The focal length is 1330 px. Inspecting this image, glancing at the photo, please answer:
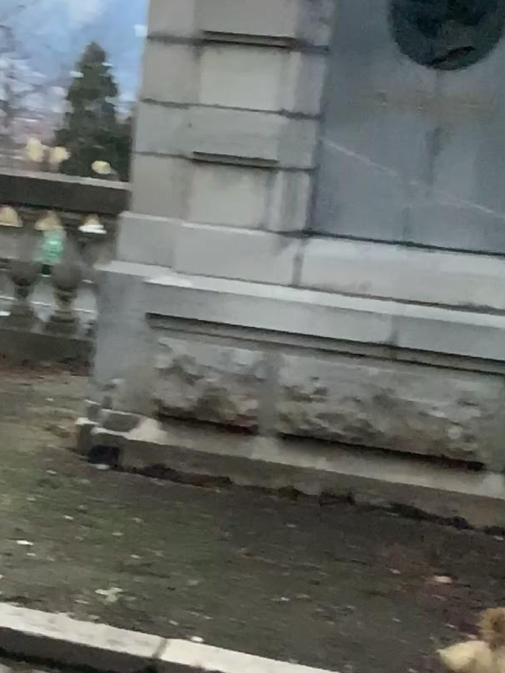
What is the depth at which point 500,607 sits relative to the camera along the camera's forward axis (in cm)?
385

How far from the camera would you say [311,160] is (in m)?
5.05

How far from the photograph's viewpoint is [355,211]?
5.06m

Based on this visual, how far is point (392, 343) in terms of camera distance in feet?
16.2

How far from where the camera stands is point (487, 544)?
15.1 ft

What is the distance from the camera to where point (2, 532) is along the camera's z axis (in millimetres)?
4184

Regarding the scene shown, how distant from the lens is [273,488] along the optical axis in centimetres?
494

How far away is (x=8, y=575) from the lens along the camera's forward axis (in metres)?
3.85
